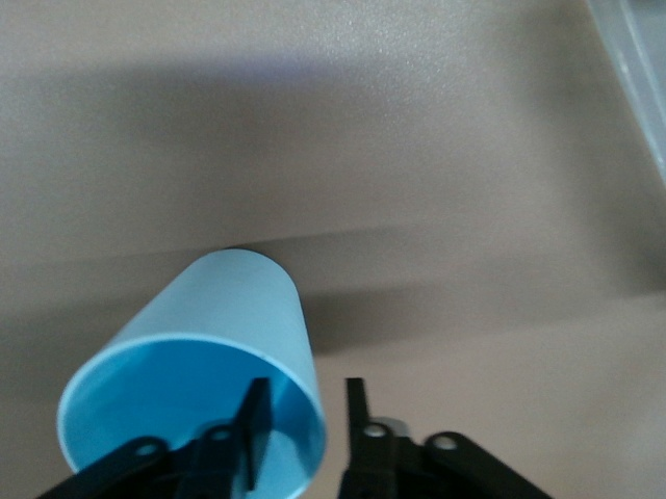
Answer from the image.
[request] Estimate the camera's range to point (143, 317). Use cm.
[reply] 12.4 cm
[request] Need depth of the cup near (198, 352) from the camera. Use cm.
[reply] 18.9 cm
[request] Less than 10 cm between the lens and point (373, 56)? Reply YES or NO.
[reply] NO
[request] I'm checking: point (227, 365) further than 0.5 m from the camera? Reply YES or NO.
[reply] NO
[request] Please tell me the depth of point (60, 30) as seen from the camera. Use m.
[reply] 0.145 m
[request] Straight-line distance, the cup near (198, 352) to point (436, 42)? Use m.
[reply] 0.168 m
